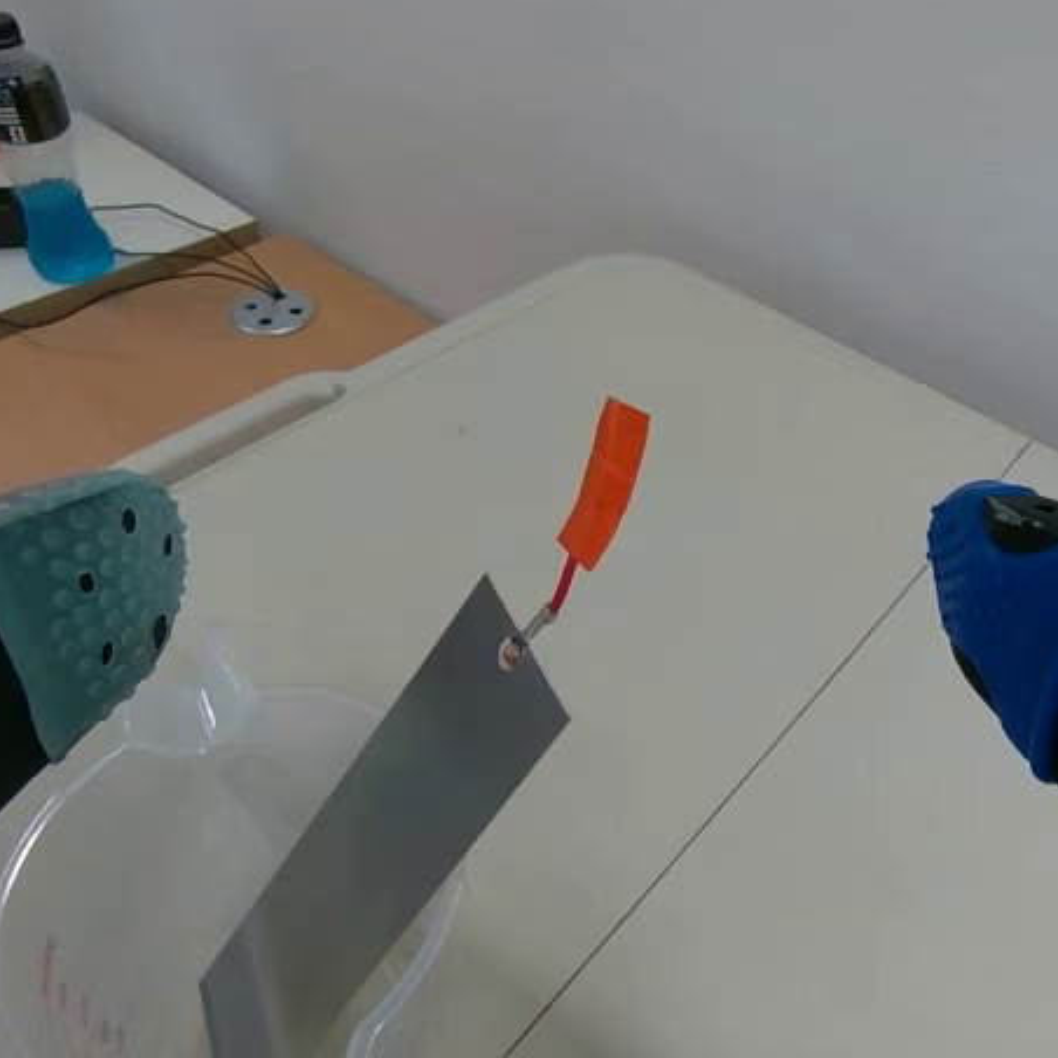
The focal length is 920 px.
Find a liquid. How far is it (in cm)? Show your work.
Position in the image: (69, 239)
Edges: (50, 181), (79, 282)
Span in the image = sqrt((79 - 50)^2 + (282 - 181)^2) = 105 px
Actual span: about 9.1 cm
Distance = focal length * actual span / span in the image = 920 * 9.1 / 105 = 79.7 cm
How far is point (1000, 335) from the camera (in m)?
0.538
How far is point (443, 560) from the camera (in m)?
0.377
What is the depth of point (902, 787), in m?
0.323
